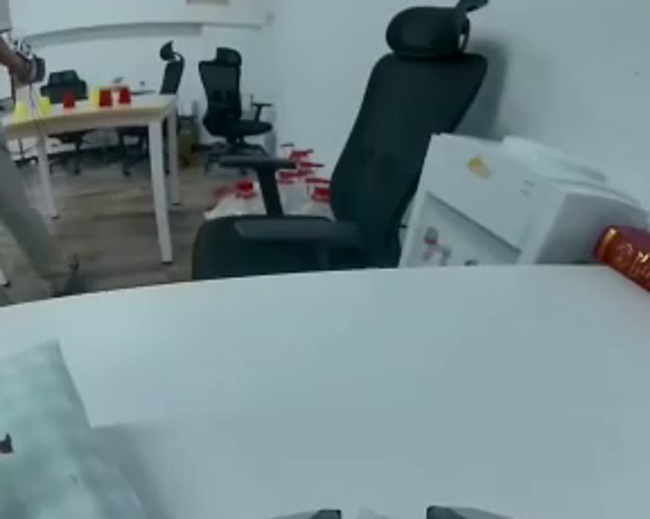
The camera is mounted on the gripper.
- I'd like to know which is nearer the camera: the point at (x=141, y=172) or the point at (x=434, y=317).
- It's the point at (x=434, y=317).
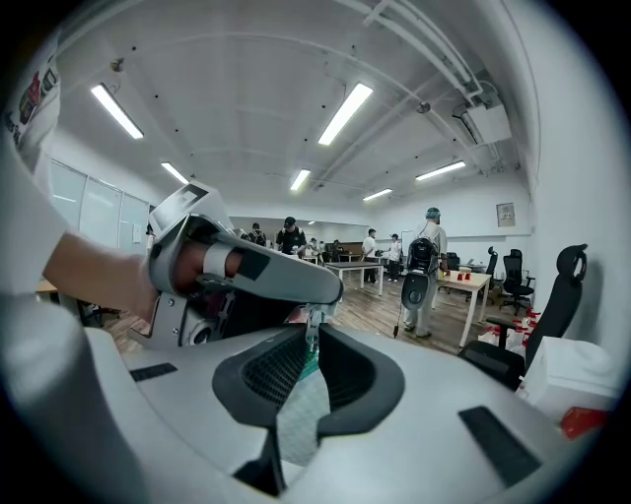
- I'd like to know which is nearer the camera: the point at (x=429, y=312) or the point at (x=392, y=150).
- It's the point at (x=429, y=312).
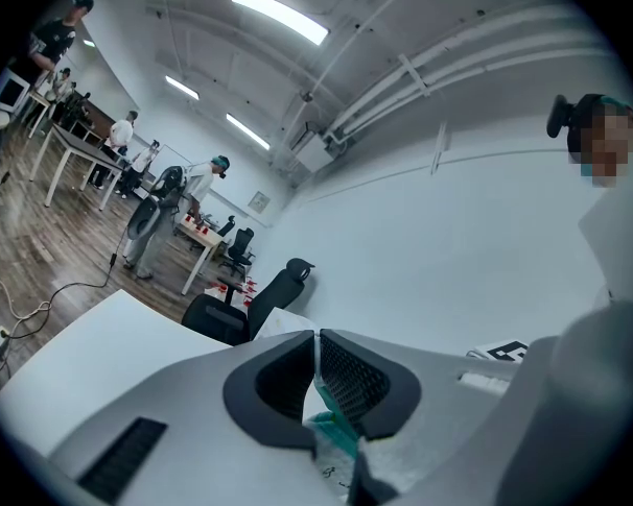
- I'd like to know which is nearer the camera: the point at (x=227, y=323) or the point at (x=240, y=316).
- It's the point at (x=227, y=323).
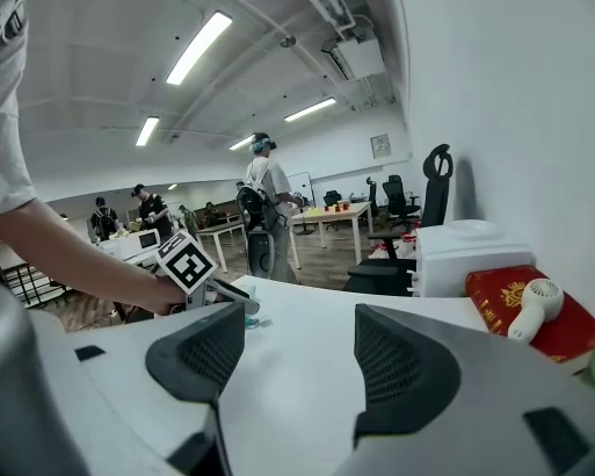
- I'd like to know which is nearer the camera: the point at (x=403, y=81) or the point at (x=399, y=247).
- It's the point at (x=399, y=247).
